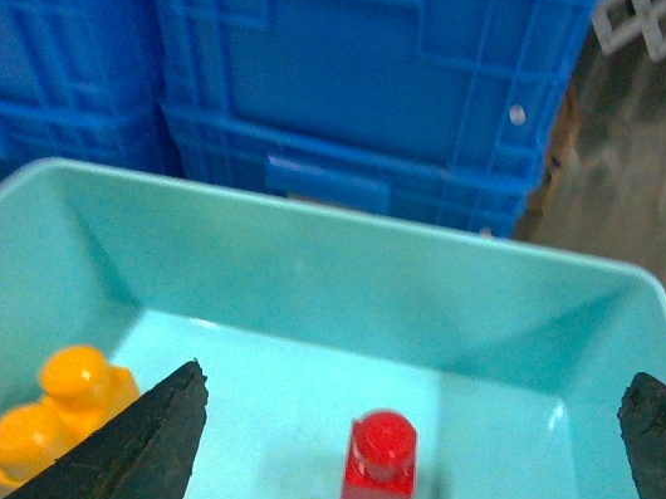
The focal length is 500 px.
Q1. Is the spot at pixel (322, 493) less than 0.4m out from the lens? Return a boolean.
A1. true

Q2. Is the spot at pixel (466, 461) less than 0.2m out from the lens? Return a boolean.
A2. false

Q3. Is the red block at (380, 468) less than 0.08m out from the lens? Return a boolean.
A3. false

Q4. Is the spot at pixel (98, 365) less than 0.3m out from the lens? Return a boolean.
A4. true

Q5. Is the spot at pixel (165, 480) less than 0.05m out from the lens? Return a boolean.
A5. false

Q6. Is the spot at pixel (545, 101) less than 0.1m out from the lens? Return a boolean.
A6. false

